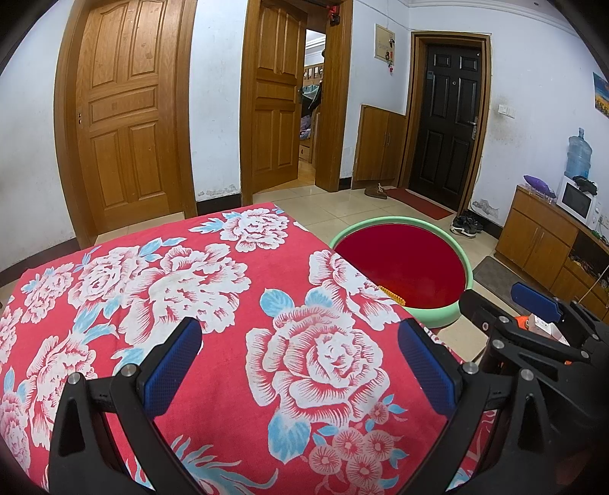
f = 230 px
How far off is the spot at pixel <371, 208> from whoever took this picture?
about 1922 millimetres

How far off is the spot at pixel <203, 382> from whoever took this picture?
about 142 millimetres

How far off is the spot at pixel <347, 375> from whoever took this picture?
about 157 millimetres

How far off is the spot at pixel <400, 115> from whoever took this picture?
about 2058 millimetres

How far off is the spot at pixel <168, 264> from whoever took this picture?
about 258 millimetres

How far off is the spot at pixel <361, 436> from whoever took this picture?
about 115 millimetres

